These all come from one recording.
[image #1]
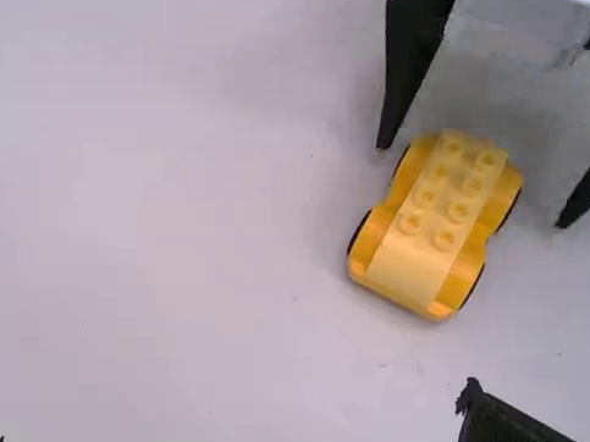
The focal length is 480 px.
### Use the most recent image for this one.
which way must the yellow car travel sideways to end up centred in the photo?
left

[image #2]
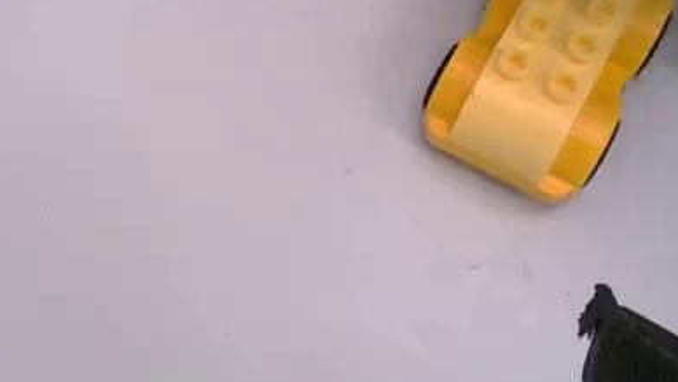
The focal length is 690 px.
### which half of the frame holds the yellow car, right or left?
right

